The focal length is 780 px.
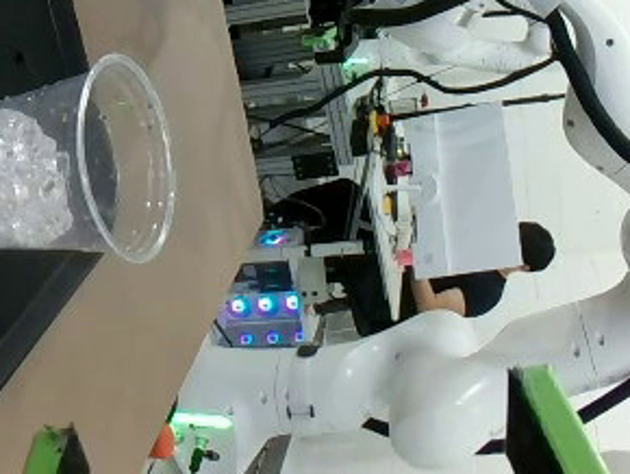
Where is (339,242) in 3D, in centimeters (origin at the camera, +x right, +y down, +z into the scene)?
(9.4, 2.1, 291.3)

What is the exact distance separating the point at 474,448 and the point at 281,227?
2.29 meters

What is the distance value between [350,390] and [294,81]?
1806 mm

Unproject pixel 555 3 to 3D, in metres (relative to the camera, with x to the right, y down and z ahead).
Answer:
(0.254, -0.243, 0.770)

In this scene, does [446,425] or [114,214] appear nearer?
[114,214]

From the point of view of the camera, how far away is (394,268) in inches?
117.14

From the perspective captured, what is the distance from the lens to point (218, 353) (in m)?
1.01

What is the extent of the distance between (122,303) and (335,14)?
0.30 meters

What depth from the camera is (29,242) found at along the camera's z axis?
33.8cm

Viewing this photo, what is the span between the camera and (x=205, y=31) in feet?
2.90

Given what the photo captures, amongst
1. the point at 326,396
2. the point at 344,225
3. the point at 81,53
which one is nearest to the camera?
the point at 81,53

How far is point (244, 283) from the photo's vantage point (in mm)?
3158

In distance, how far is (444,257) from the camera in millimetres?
2670

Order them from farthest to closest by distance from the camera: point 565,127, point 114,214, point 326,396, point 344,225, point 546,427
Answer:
1. point 344,225
2. point 326,396
3. point 565,127
4. point 114,214
5. point 546,427

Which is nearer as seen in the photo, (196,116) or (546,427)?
(546,427)

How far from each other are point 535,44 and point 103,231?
2.37 meters

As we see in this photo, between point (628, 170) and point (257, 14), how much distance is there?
1920mm

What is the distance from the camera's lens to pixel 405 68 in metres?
2.66

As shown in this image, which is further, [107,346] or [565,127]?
[565,127]

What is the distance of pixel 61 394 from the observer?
0.54m

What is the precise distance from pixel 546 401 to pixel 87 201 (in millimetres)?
226

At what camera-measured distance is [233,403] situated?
0.96 m

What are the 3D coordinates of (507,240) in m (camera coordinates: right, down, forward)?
(0.652, 0.014, 2.595)
